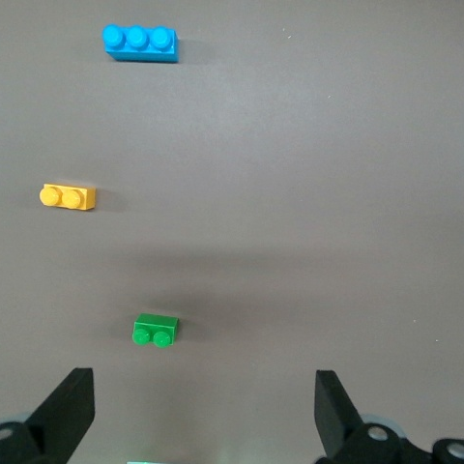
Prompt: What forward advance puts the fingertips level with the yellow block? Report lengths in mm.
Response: 375 millimeters

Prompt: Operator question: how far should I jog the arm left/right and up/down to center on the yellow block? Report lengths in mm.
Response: left by 219 millimeters, up by 84 millimeters

